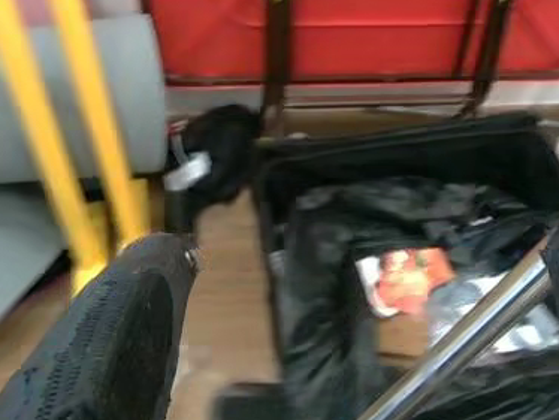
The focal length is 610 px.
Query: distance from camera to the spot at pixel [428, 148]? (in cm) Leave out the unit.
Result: 89.0
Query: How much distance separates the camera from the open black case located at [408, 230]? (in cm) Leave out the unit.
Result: 89.2
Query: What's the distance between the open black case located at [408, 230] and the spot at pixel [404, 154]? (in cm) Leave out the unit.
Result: 11.4
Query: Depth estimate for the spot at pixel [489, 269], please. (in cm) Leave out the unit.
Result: 88.5
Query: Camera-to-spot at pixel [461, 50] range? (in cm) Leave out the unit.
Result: 106.8
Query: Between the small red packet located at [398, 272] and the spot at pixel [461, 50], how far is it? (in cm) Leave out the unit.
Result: 46.2
